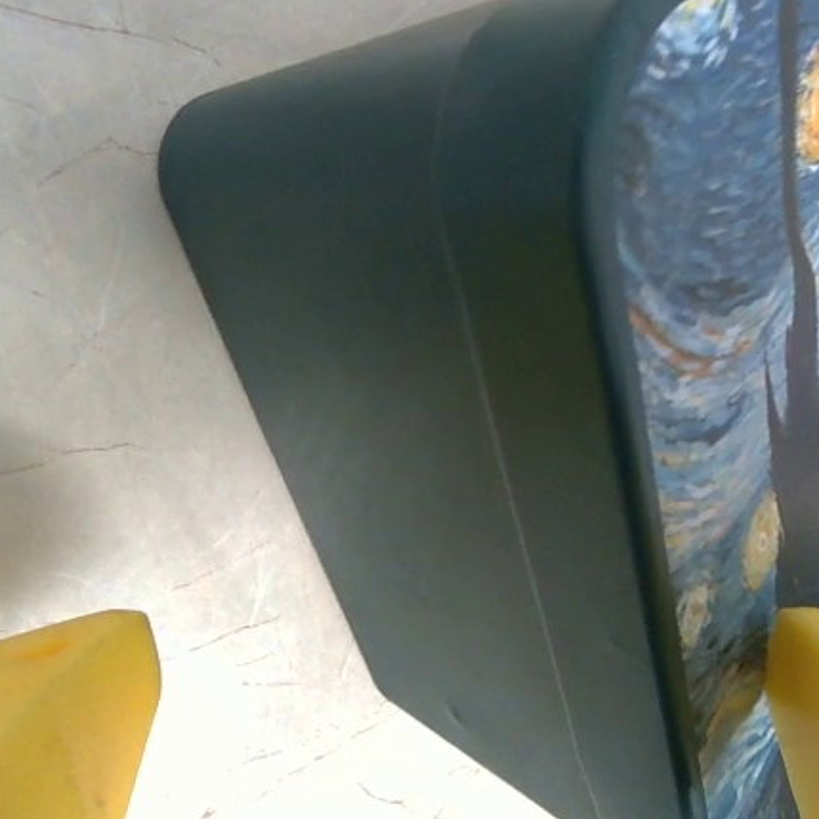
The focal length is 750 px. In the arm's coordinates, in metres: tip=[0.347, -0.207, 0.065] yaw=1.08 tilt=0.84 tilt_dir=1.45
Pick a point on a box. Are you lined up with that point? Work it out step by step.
Box: at (426, 384)
Where the gripper would land if lowered vertically: (459, 650)
Error right in the picture ≈ -0.009 m
Error up in the picture ≈ 0.035 m
Picture right, in the arm's axes = (cos(yaw), sin(yaw)) = (cos(1.08), sin(1.08)) = (0.471, 0.882)
Picture up, in the arm's axes = (-sin(yaw), cos(yaw)) = (-0.882, 0.471)
Move = error right × picture right + error up × picture up = -0.009 × (0.471, 0.882) + 0.035 × (-0.882, 0.471) = (-0.035, 0.009) m
New position = tip + move = (0.347, -0.207) + (-0.035, 0.009) = (0.312, -0.198) m
Length of the move = √((-0.035)² + 0.009²) = 0.036 m
Lined up (within 0.02 m)? 0.036 ≥ 0.02, so no
